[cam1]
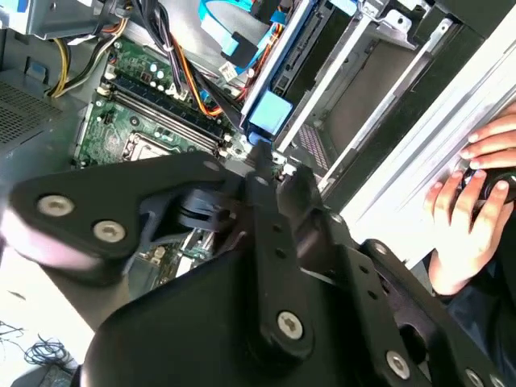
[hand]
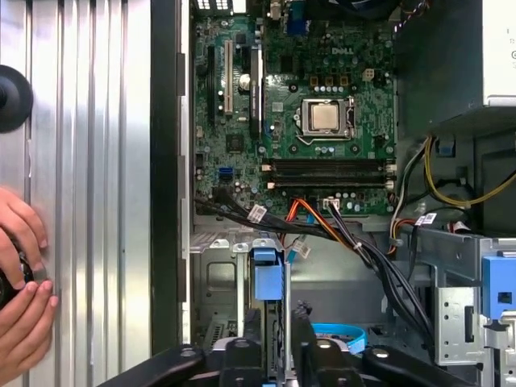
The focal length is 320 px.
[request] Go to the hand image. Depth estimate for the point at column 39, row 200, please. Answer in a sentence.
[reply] From the lens, the point at column 39, row 200 is about 39.7 cm away.
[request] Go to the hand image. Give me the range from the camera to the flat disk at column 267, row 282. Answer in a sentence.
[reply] The flat disk at column 267, row 282 is at a depth of 24.7 cm.
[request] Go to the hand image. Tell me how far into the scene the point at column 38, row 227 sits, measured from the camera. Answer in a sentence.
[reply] Seen from the camera, the point at column 38, row 227 lies at a depth of 38.6 cm.
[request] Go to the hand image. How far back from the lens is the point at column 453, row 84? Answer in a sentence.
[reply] The point at column 453, row 84 sits 28.8 cm from the camera.
